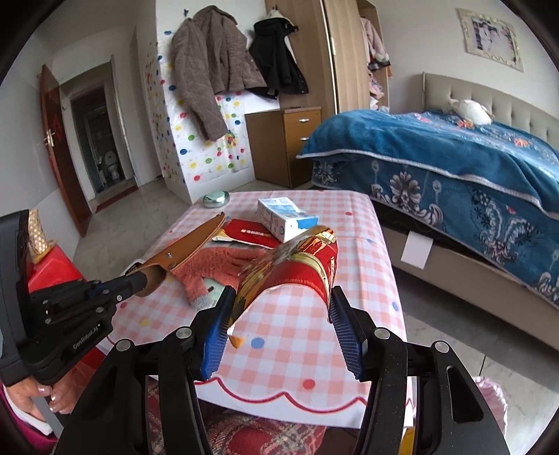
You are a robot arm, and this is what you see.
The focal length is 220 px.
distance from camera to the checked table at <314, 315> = 24 cm
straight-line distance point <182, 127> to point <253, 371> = 153 cm
